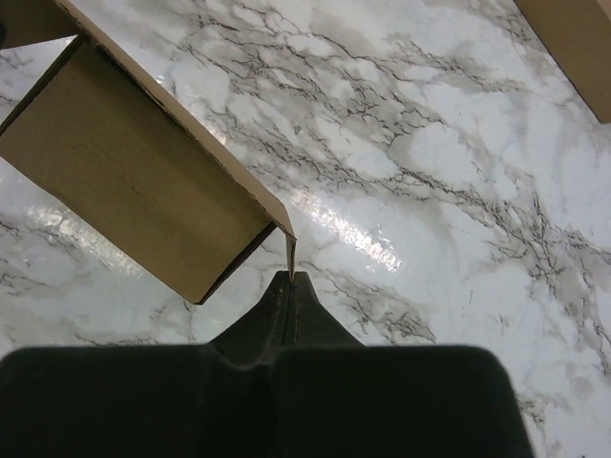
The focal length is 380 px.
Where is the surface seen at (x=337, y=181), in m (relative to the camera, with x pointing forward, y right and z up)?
(0.290, 0.023, 0.038)

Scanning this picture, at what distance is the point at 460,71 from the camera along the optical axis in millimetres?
302

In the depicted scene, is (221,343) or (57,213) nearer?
(221,343)

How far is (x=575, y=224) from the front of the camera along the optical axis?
13.17 inches

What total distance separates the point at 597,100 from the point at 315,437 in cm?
40.0

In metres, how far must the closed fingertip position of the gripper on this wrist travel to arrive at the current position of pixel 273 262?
0.14

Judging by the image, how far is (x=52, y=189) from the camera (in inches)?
6.18

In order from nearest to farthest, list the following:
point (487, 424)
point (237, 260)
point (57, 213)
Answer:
point (487, 424) < point (237, 260) < point (57, 213)

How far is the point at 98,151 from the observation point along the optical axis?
15.3 centimetres

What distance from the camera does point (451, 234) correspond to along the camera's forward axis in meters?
0.31

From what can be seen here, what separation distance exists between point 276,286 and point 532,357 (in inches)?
12.47

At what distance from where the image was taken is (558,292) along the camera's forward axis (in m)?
0.34

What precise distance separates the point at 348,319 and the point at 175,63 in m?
0.23

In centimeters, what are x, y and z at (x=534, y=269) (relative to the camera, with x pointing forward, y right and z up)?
(33.0, 20.1, -3.4)

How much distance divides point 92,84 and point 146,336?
0.614ft

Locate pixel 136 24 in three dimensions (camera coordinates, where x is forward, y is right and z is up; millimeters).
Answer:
(254, -117, 142)

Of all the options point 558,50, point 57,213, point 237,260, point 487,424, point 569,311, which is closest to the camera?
point 487,424

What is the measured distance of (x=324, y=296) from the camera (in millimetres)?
295

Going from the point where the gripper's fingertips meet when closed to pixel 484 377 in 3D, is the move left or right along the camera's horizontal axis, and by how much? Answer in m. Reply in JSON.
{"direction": "right", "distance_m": 0.021}

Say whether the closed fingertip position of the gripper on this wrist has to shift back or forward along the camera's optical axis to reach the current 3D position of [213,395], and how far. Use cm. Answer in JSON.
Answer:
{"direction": "back", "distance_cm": 10.9}

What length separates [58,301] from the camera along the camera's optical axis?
0.850 feet

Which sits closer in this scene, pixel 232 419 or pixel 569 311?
pixel 232 419

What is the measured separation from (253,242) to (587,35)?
306 mm

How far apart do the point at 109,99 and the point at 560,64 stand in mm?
351

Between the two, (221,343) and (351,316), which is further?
(351,316)

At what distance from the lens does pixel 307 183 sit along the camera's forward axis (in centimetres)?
28.5

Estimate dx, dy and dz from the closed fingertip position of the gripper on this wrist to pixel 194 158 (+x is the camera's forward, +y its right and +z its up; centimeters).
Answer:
(0.9, -4.2, 5.0)
